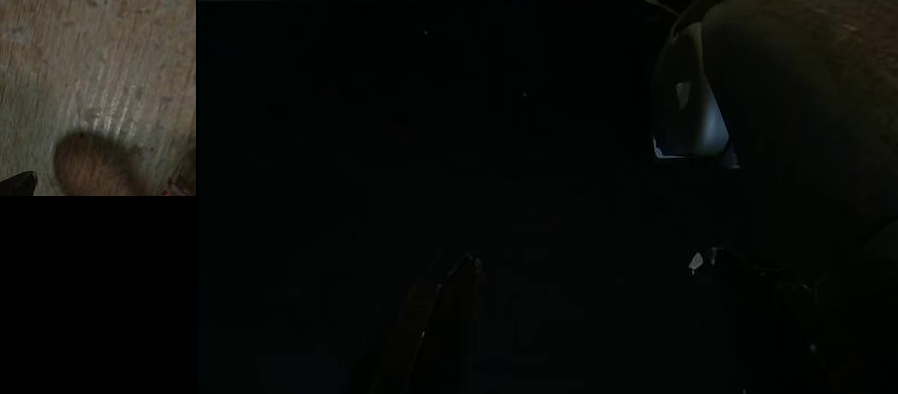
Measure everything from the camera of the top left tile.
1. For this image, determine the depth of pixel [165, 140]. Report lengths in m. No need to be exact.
0.12 m
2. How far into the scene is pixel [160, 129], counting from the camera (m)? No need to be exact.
0.12 m
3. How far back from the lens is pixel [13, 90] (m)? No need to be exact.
0.12 m
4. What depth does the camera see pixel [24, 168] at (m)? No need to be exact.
0.13 m
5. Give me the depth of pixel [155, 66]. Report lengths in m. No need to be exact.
0.11 m
